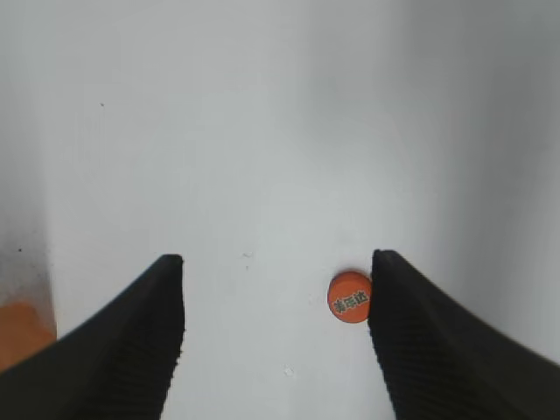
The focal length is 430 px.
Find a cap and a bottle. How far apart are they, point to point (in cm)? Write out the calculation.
Cap: pixel (349, 298), depth ≈ 27.2 cm
Bottle: pixel (19, 336), depth ≈ 31.2 cm
Difference across the image ≈ 23.5 cm
Depth difference = 31.2 - 27.2 = 4.0 cm
Straight-line distance = sqrt(difference across the image^2 + depth difference^2) = sqrt(23.5^2 + 4.0^2) = 23.8 cm
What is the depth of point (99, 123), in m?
0.298
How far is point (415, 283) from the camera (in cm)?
9.7
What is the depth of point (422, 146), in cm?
24.8
